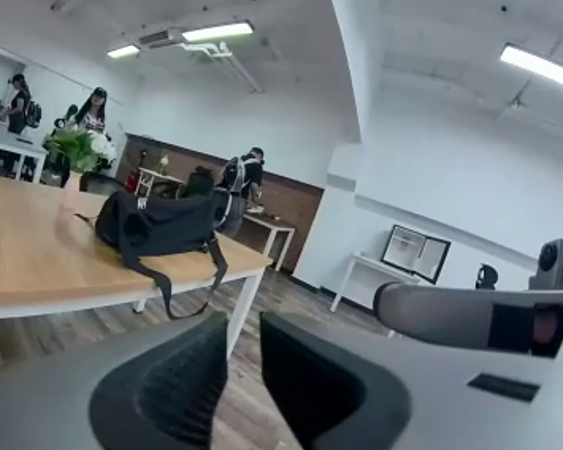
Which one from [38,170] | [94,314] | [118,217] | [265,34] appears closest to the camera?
[118,217]

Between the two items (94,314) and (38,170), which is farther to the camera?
(38,170)

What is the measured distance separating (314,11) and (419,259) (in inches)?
122.09

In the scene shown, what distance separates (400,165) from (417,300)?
3.321 m

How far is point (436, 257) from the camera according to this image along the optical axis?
2376 mm

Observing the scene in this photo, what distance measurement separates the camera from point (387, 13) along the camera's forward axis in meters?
1.932

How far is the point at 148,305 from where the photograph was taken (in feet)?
4.911

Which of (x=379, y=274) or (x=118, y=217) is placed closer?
(x=118, y=217)

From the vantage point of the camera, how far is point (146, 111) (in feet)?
15.198

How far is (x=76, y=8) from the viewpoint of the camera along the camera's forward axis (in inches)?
98.99

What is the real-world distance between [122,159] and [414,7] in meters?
6.133

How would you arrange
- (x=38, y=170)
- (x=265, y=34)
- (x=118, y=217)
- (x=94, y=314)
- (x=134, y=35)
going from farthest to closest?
(x=134, y=35) → (x=265, y=34) → (x=38, y=170) → (x=94, y=314) → (x=118, y=217)

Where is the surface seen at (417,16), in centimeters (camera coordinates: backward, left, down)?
(-182.9, -150.8, -207.9)

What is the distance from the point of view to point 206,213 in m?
0.837

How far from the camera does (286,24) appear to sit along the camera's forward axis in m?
2.538

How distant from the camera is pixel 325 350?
0.080m

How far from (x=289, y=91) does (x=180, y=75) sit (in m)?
2.703

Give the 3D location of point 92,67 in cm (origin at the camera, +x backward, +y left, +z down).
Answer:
(-370.8, 420.8, -356.7)

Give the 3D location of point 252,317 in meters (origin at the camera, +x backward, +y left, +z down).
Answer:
(-1.973, 0.226, 0.789)

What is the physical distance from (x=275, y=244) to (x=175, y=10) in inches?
158.70

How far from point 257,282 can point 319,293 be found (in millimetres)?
2428

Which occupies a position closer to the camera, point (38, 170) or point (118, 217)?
point (118, 217)

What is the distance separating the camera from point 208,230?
827 millimetres
